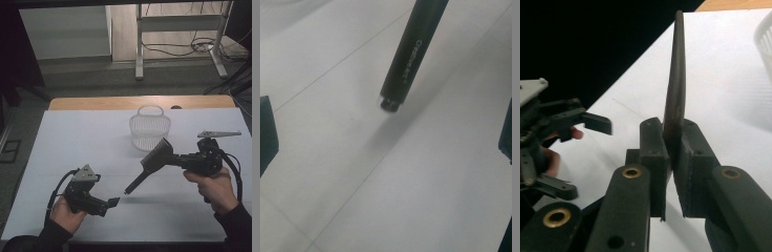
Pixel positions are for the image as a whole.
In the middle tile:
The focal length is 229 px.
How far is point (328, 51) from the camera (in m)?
0.229
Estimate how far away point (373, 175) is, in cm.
17.8
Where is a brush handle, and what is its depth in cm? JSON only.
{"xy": [410, 52], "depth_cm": 14.6}
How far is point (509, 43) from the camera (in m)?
0.289
